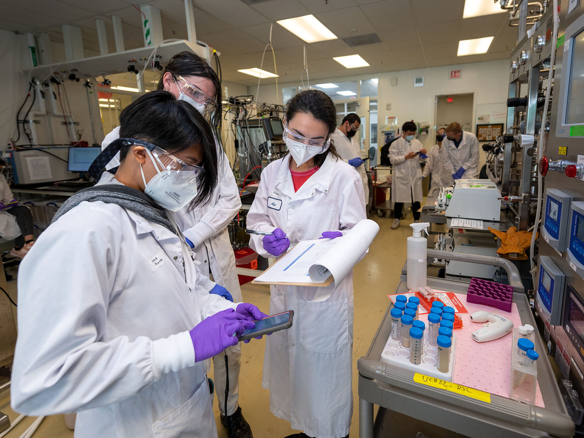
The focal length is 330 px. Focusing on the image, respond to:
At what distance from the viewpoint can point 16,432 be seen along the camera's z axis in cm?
162

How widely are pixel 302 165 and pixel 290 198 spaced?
6.6 inches

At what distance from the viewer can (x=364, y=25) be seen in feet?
14.4

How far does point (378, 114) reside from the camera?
7.80 meters

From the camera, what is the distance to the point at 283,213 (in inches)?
54.9

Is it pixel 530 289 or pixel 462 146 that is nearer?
pixel 530 289

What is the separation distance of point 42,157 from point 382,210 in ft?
16.1

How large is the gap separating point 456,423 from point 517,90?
226cm

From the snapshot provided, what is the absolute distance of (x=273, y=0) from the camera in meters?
3.57

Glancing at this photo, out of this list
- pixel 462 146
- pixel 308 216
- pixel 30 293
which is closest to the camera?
pixel 30 293

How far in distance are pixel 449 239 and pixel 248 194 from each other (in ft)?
6.07

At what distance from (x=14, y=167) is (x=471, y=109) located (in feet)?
29.2

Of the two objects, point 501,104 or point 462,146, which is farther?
point 501,104

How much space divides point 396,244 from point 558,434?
358cm

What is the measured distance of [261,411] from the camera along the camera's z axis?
5.51ft

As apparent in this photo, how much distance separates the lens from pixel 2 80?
4.00m

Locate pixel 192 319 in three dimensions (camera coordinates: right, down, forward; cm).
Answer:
(-24, 24, 79)

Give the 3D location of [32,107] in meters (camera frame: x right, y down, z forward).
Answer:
(-3.30, -1.42, 4.23)

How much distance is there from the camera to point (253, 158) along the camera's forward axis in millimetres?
4335

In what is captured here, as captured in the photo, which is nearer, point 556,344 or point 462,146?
point 556,344

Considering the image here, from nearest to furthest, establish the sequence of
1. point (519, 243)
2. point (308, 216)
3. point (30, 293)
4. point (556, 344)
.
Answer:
1. point (30, 293)
2. point (556, 344)
3. point (308, 216)
4. point (519, 243)

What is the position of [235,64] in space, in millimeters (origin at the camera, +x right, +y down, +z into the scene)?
(-1087, -2965, 6400)

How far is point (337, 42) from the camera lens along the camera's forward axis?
5110mm
